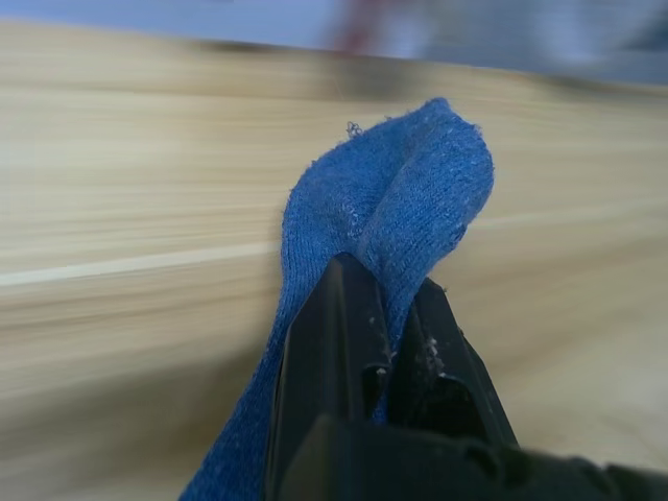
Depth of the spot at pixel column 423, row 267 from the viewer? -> Around 7.4 cm
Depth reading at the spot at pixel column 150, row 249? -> Around 12.2 cm
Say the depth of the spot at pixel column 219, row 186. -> Around 13.9 cm
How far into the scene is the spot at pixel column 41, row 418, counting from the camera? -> Around 9.6 cm
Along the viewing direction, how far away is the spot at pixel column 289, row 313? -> Around 9.6 cm
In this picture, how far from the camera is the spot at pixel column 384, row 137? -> Around 11.5 cm
